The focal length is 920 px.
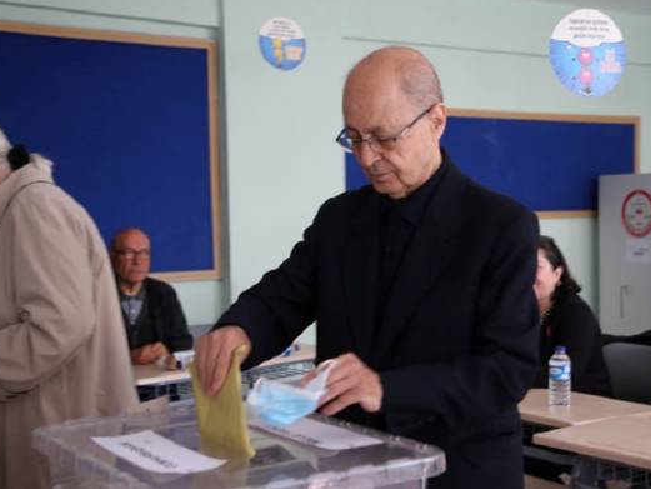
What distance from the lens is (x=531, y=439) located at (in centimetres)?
331

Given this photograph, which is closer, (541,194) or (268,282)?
(268,282)

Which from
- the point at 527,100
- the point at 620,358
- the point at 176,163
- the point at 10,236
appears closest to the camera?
the point at 10,236

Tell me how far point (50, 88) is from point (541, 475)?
3.36 m

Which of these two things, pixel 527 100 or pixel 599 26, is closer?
pixel 599 26

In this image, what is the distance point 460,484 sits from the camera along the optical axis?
4.66 feet

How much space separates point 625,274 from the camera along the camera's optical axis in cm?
745

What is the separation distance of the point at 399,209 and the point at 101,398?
37.9 inches

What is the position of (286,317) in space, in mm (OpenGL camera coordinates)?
(-67, -126, -1600)

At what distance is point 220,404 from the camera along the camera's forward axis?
1.20 meters

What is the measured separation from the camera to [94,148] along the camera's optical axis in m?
5.31

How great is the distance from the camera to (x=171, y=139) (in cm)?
559

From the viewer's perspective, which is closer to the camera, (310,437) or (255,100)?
(310,437)

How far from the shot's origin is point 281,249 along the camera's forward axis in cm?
591

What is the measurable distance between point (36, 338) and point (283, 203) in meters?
4.02

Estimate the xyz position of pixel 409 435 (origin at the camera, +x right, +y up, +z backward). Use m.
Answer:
(0.13, -0.29, -1.40)

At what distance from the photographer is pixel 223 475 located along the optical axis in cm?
107

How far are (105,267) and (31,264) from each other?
0.18 metres

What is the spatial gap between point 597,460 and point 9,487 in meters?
1.68

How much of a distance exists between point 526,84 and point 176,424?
6377 millimetres

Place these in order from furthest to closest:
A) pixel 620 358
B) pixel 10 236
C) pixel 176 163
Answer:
pixel 176 163 → pixel 620 358 → pixel 10 236

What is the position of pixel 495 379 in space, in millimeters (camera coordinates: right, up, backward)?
(244, -194, -1315)

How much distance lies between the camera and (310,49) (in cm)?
594
